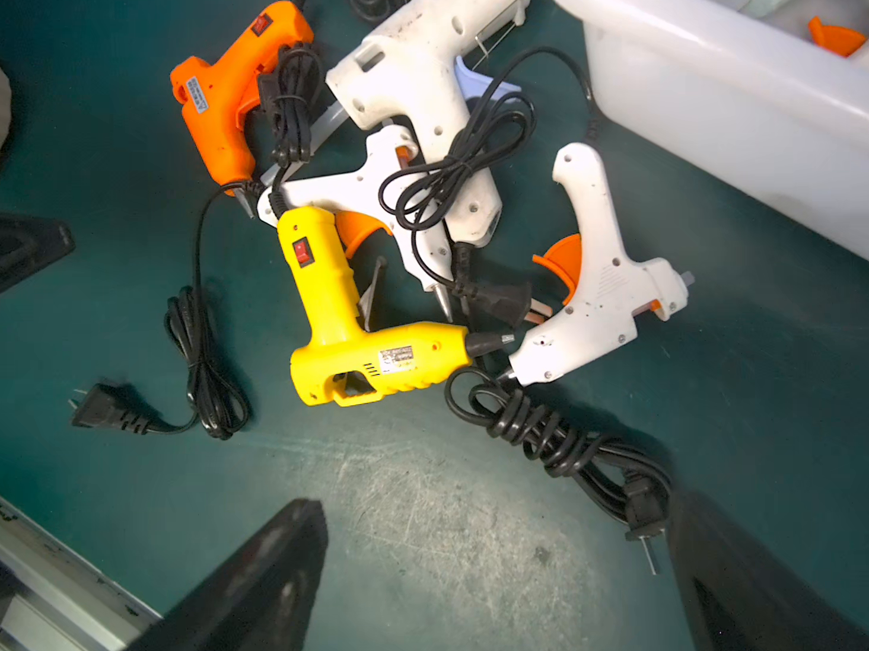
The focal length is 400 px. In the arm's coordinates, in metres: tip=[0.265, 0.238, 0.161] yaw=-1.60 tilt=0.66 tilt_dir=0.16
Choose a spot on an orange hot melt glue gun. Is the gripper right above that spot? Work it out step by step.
Orange hot melt glue gun: pixel (218, 93)
Where the gripper would land: (531, 450)
Offset right in the picture ~ -0.213 m
Offset up in the picture ~ 0.216 m
Picture right, in the arm's axes = (cos(yaw), sin(yaw)) = (cos(-1.60), sin(-1.60)) = (-0.029, -1.000)
Picture up, in the arm's axes = (-sin(yaw), cos(yaw)) = (1.000, -0.029)
Move = offset right * picture right + offset up * picture up = -0.213 * (-0.029, -1.000) + 0.216 * (1.000, -0.029) = (0.222, 0.207) m
Target = tip + move = (0.265, 0.238) + (0.222, 0.207) = (0.487, 0.445) m
Distance to move = sqrt(0.222**2 + 0.207**2) = 0.304 m
Lined up (within 0.02 m)? 0.304 >= 0.02, so no
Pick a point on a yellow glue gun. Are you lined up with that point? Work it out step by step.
Yellow glue gun: pixel (404, 358)
Where the gripper would land: (531, 450)
Offset right in the picture ~ -0.071 m
Offset up in the picture ~ 0.047 m
Picture right, in the arm's axes = (cos(yaw), sin(yaw)) = (cos(-1.60), sin(-1.60)) = (-0.029, -1.000)
Picture up, in the arm's axes = (-sin(yaw), cos(yaw)) = (1.000, -0.029)
Move = offset right * picture right + offset up * picture up = -0.071 * (-0.029, -1.000) + 0.047 * (1.000, -0.029) = (0.049, 0.070) m
Target = tip + move = (0.265, 0.238) + (0.049, 0.070) = (0.314, 0.308) m
Distance to move = sqrt(0.049**2 + 0.070**2) = 0.085 m
Lined up (within 0.02 m)? 0.085 >= 0.02, so no
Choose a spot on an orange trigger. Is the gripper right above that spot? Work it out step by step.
Orange trigger: pixel (562, 257)
Where the gripper would land: (531, 450)
Offset right in the picture ~ 0.020 m
Offset up in the picture ~ 0.105 m
Picture right, in the arm's axes = (cos(yaw), sin(yaw)) = (cos(-1.60), sin(-1.60)) = (-0.029, -1.000)
Picture up, in the arm's axes = (-sin(yaw), cos(yaw)) = (1.000, -0.029)
Move = offset right * picture right + offset up * picture up = 0.020 * (-0.029, -1.000) + 0.105 * (1.000, -0.029) = (0.104, -0.023) m
Target = tip + move = (0.265, 0.238) + (0.104, -0.023) = (0.369, 0.215) m
Distance to move = sqrt(0.104**2 + (-0.023)**2) = 0.107 m
Lined up (within 0.02 m)? 0.107 >= 0.02, so no
